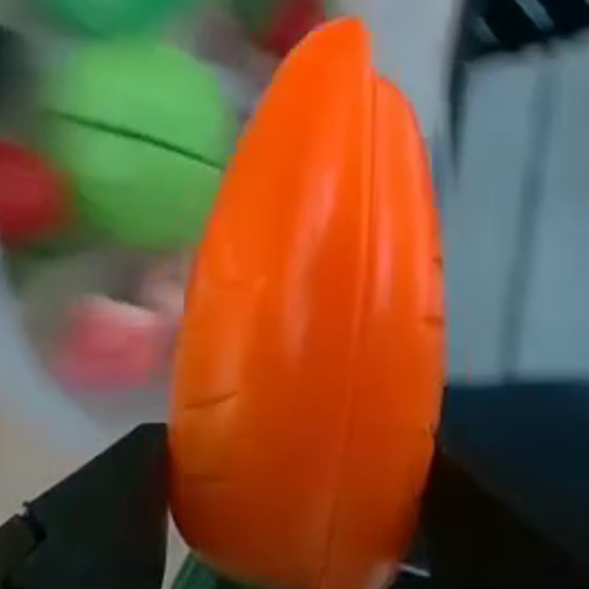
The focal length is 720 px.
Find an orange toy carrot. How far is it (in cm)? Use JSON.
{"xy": [302, 324], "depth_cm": 8.5}
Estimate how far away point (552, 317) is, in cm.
222.1
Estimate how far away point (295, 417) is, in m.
0.086
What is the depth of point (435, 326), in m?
0.090
